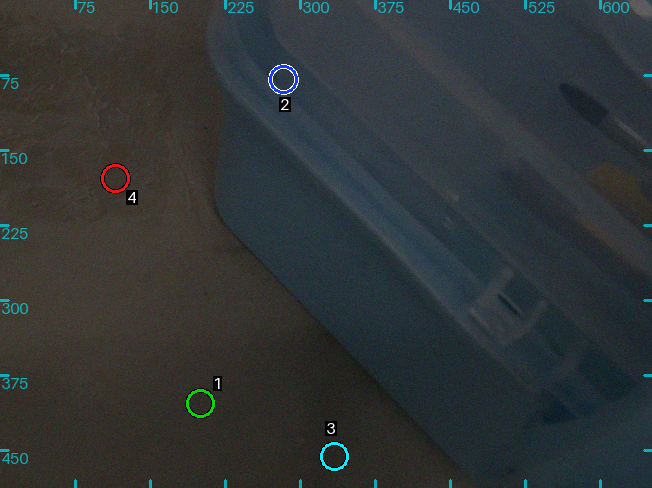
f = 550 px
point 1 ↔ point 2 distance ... 3.5 in
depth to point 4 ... 7.2 in
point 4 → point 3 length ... 4.3 in
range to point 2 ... 4.8 in
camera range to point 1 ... 6.3 in
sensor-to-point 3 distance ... 6.5 in
